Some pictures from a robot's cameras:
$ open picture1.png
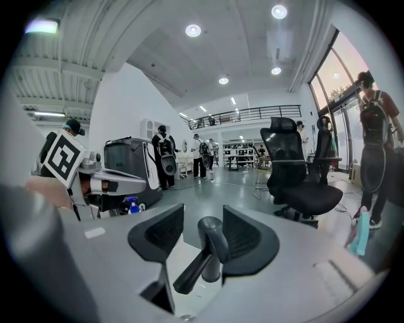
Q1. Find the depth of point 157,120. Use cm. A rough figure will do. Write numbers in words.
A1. two hundred seventy-nine centimetres

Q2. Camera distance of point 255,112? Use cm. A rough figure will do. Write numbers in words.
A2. four hundred seventy-eight centimetres

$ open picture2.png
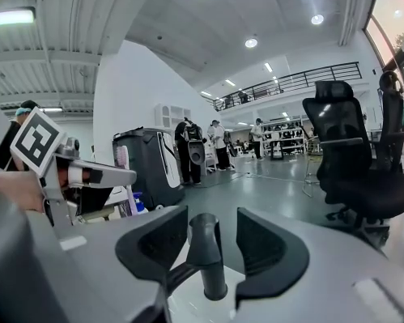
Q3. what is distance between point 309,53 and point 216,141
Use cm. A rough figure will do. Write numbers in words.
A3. five hundred fifty-two centimetres

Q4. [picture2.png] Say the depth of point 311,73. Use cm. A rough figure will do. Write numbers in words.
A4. three hundred two centimetres

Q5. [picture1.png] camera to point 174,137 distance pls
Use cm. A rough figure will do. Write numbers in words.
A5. three hundred fifty-one centimetres

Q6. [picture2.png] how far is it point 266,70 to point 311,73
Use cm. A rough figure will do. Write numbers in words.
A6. two hundred nineteen centimetres

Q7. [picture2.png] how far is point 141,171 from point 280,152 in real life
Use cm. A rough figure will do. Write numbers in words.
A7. four hundred ninety-four centimetres

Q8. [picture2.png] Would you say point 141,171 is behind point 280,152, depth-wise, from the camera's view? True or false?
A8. false

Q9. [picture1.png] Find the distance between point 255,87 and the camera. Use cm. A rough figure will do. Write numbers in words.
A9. four hundred thirty-one centimetres

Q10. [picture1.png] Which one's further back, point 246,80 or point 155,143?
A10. point 246,80

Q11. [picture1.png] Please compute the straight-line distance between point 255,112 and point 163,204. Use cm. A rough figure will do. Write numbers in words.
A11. six hundred four centimetres

